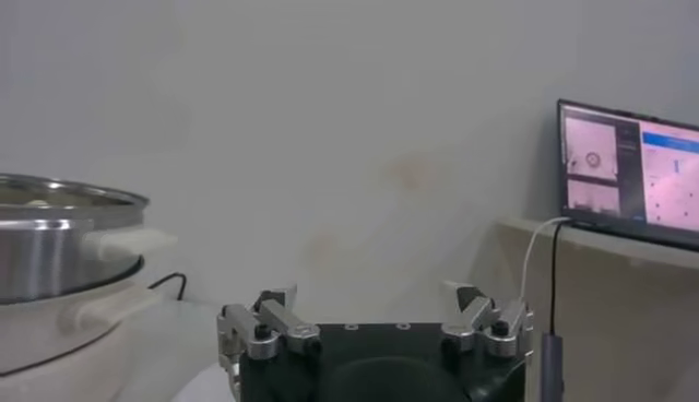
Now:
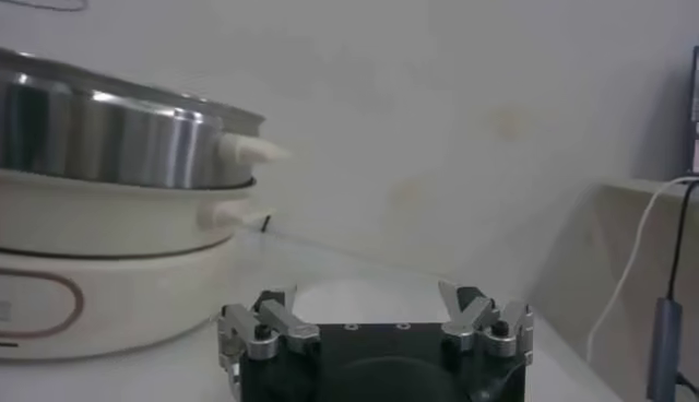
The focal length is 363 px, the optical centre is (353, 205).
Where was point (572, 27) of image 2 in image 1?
[458, 86]
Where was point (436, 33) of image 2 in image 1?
[338, 95]
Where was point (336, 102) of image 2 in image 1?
[248, 163]
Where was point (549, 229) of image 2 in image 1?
[460, 268]
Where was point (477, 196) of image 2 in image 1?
[391, 242]
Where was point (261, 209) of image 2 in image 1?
[144, 298]
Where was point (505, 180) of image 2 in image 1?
[414, 226]
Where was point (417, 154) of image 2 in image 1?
[331, 208]
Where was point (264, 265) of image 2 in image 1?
[177, 338]
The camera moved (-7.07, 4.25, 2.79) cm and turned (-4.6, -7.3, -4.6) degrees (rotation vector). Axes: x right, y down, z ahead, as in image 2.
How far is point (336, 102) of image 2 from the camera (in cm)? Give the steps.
In image 1: (248, 163)
Lens distortion: small
Without the rotation = (248, 163) rotated by (4.6, 7.3, 4.6) degrees = (300, 128)
Parallax in x = 300 − 336 = -36 px
Pixels from centre = 300 − 353 = -53 px
Depth = (focal length × move right − pixels from centre × move ahead) ÷ parallax = (363 × (-7.07) − (-53) × 2.79) ÷ (-36) = (-2566.41 − (-147.87)) ÷ (-36) = -2418.54 ÷ (-36) = 67.2 cm
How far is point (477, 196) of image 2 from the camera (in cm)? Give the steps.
In image 1: (391, 242)
Lens distortion: small
Without the rotation = (391, 242) rotated by (4.6, 7.3, 4.6) degrees = (436, 218)
Parallax in x = 436 − 477 = -41 px
Pixels from centre = 436 − 353 = 83 px
Depth = (focal length × move right − pixels from centre × move ahead) ÷ parallax = (363 × (-7.07) − 83 × 2.79) ÷ (-41) = (-2566.41 − 231.57) ÷ (-41) = -2797.98 ÷ (-41) = 68.2 cm
